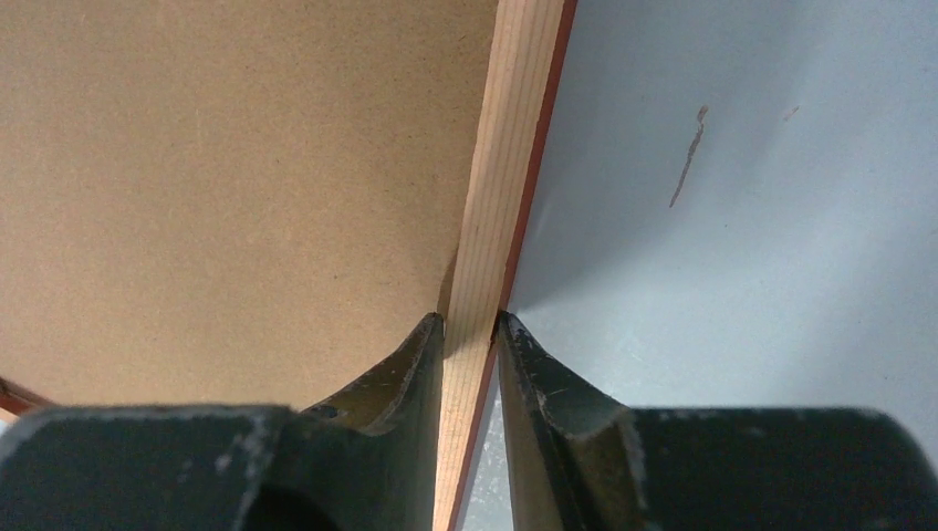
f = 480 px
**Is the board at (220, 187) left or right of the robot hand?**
left

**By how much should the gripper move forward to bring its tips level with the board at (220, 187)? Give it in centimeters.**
approx. 4.6 cm

